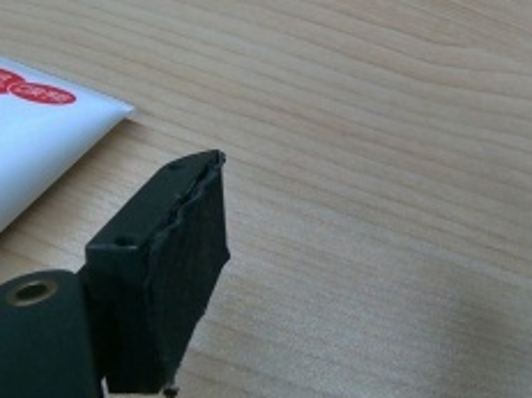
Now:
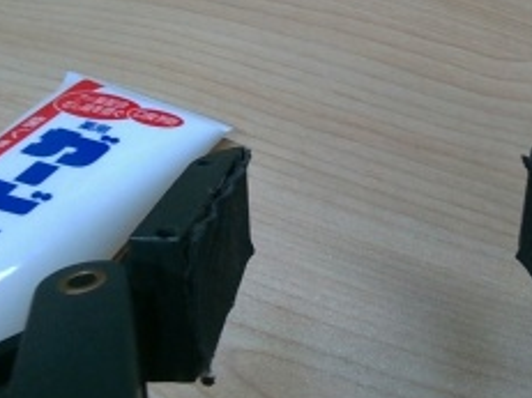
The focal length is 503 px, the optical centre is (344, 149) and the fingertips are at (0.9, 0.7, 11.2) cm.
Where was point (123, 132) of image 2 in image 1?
out of view
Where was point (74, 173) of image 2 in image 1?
out of view
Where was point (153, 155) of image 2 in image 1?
[34, 134]
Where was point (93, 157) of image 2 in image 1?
out of view
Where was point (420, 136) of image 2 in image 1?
[347, 122]
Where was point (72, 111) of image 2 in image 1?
out of view
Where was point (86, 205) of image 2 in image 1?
out of view
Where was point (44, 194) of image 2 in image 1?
out of view
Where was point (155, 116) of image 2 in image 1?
[42, 91]
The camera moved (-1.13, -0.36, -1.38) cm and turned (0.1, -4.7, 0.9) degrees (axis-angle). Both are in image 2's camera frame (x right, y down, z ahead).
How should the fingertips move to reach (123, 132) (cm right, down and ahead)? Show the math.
Same point in image 1: out of view, so can't triangulate
Depth by eye ≈ 14.0 cm
Right of the camera = (x − centre x) × depth ÷ focal length = (123 − 344) × 14.0 ÷ 503 = -6.2 cm
Down from the camera = (y − centre y) × depth ÷ focal length = (132 − 149) × 14.0 ÷ 503 = -0.5 cm
Offset = (right, down, depth) − fingertips = (-6.2, -0.5, 14.0) − (0.9, 0.7, 11.2) = (-7.1, -1.2, 2.8) cm
Between the fingers? no
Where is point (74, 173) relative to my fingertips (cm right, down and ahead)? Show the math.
Same point in image 1: out of view, so can't triangulate
Depth by eye ≈ 12.7 cm
Right of the camera = (x − centre x) × depth ÷ focal length = (74 − 344) × 12.7 ÷ 503 = -6.8 cm
Down from the camera = (y − centre y) × depth ÷ focal length = (173 − 149) × 12.7 ÷ 503 = 0.6 cm
Offset = (right, down, depth) − fingertips = (-6.8, 0.6, 12.7) − (0.9, 0.7, 11.2) = (-7.7, -0.1, 1.5) cm
Between the fingers? no
